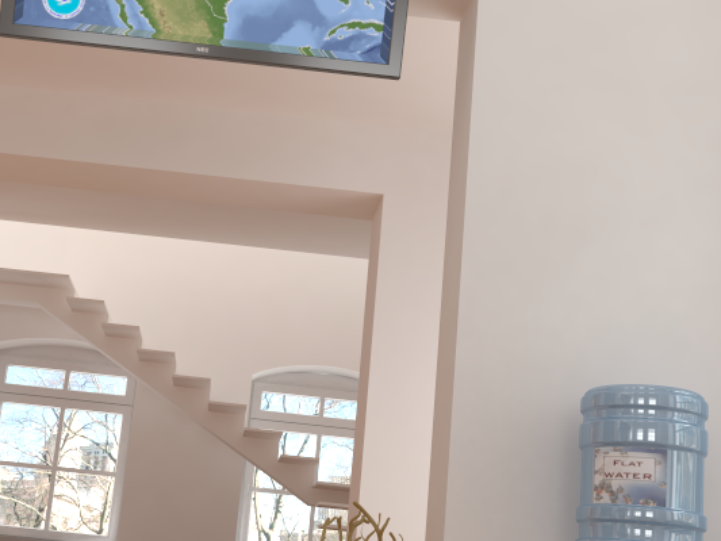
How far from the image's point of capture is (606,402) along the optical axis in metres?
3.66

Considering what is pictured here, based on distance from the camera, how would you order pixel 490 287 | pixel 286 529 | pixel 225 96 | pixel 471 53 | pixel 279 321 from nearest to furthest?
pixel 490 287
pixel 471 53
pixel 225 96
pixel 279 321
pixel 286 529

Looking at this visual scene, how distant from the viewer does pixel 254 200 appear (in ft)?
23.0

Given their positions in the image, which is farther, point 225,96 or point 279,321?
point 279,321

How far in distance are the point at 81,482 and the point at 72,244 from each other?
285 centimetres

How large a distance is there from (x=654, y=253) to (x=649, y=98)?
0.57 m

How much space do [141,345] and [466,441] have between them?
19.9 ft

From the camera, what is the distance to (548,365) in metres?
4.05

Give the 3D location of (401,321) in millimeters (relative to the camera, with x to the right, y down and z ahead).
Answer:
(217, 277, 6561)

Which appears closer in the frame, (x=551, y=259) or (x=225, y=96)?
(x=551, y=259)

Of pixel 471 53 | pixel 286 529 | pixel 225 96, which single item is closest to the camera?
pixel 471 53

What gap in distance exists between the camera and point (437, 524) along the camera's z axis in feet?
13.1

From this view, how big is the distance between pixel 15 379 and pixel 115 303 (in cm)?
243

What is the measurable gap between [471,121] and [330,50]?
55 cm

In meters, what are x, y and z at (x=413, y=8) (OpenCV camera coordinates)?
(0.20, -1.00, 4.64)

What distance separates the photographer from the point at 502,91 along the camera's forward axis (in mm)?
4282

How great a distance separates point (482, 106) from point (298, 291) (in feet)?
21.2

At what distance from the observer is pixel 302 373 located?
35.4 feet

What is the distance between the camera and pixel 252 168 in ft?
21.9

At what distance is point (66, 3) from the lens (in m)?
4.08

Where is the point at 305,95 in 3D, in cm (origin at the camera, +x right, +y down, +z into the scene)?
(-30, -94, 649)

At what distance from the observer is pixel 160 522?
9.95m
